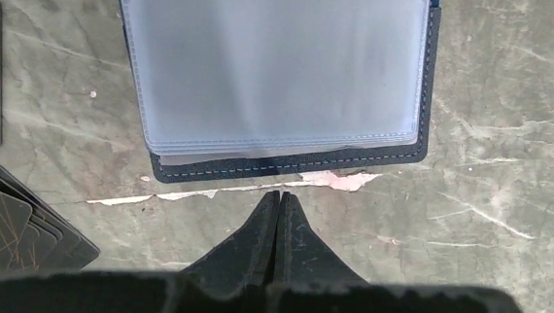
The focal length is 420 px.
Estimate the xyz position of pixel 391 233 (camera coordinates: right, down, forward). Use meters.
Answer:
(0.050, 0.034, 0.180)

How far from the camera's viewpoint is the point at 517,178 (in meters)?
0.17

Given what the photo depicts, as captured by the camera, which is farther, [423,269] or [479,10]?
[423,269]

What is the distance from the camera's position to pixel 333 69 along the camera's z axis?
133mm

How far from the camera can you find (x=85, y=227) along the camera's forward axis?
174mm

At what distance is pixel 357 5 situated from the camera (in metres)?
0.13

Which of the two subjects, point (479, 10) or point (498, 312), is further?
point (479, 10)

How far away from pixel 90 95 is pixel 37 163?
0.118 feet

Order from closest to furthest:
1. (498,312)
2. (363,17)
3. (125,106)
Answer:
1. (498,312)
2. (363,17)
3. (125,106)

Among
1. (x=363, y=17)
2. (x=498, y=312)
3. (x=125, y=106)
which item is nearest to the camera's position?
(x=498, y=312)

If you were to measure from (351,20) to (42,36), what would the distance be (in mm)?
102

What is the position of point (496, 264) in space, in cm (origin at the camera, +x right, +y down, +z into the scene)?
(10.2, 5.1, 19.0)

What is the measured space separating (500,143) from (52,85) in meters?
0.17

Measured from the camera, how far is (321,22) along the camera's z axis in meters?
0.13

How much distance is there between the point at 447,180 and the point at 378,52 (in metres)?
0.07

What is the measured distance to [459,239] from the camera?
7.20 inches

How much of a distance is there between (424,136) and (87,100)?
12.2cm

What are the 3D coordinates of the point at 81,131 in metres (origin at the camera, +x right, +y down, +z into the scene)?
(-0.071, -0.009, 0.157)

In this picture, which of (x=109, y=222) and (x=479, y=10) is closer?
(x=479, y=10)

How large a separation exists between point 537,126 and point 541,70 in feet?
0.08

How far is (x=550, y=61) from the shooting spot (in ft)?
0.49

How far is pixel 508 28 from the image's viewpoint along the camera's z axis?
0.473 feet

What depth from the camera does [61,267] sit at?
18.0 centimetres
